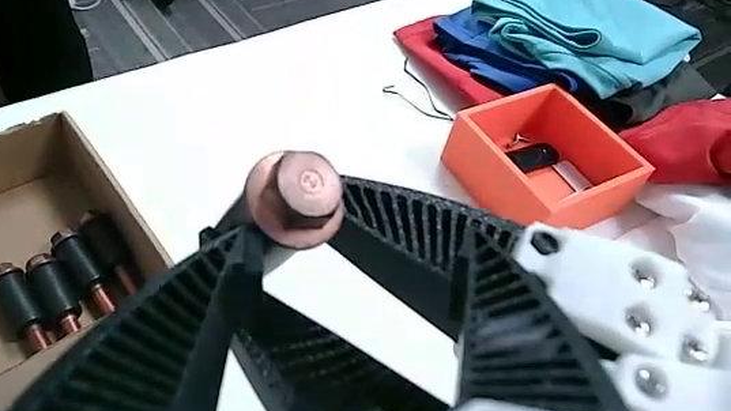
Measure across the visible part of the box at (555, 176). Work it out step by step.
Physical size ≈ 12.1 cm
Edge pixels: (473, 106), (604, 218)
Size in pixels = √((604 - 473)² + (218 - 106)²) = 172 px
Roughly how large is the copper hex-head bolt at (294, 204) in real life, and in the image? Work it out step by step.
Physical size ≈ 1.9 cm
Edge pixels: (294, 151), (294, 248)
Size in pixels = 248 - 151 = 97 px
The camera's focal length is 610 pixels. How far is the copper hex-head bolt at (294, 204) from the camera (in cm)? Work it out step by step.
Distance = focal length × physical size / size in pixels = 610 × 1.9 / 97 = 11.9 cm
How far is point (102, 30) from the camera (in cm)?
184.7
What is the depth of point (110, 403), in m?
0.084
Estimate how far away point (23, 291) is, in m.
0.357
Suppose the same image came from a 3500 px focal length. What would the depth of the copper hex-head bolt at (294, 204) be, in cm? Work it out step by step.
Distance = focal length × physical size / size in pixels = 3500 × 1.9 / 97 = 68.6 cm
